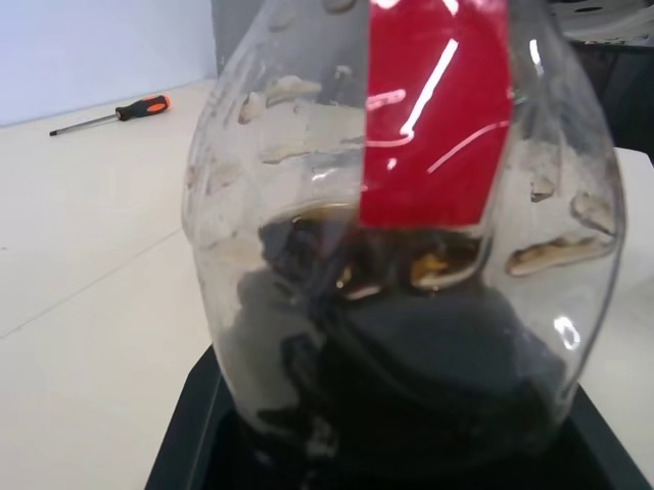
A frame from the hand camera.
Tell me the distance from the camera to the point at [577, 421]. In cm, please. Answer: 6.3
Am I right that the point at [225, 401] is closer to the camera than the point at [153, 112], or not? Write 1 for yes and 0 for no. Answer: 1
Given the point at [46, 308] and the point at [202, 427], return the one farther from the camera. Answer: point at [46, 308]
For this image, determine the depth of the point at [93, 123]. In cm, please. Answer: 55.6
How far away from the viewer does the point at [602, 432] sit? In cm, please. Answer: 6.4
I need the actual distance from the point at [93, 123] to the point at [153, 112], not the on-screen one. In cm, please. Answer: 8.3
